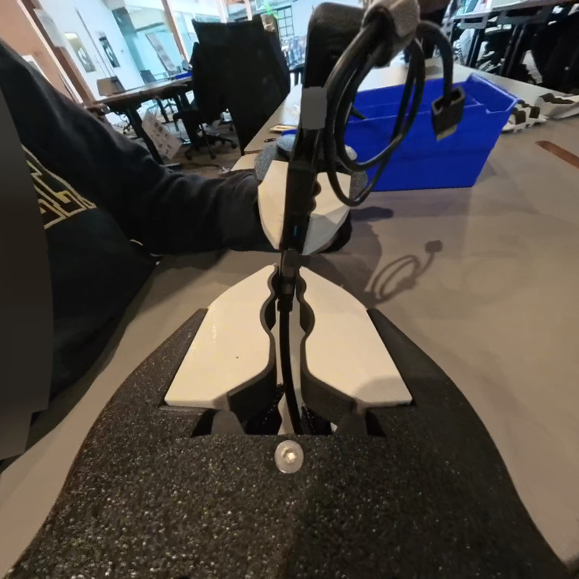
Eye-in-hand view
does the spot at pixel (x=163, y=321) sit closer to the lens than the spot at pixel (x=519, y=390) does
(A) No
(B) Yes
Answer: A
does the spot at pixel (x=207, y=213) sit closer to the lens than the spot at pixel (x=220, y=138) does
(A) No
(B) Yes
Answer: B
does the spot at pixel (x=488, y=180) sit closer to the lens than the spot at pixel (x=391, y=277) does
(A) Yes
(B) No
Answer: B
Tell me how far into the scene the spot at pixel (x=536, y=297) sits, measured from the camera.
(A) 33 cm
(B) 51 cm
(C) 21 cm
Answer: C
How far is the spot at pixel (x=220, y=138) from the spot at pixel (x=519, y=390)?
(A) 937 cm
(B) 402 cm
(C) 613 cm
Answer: B
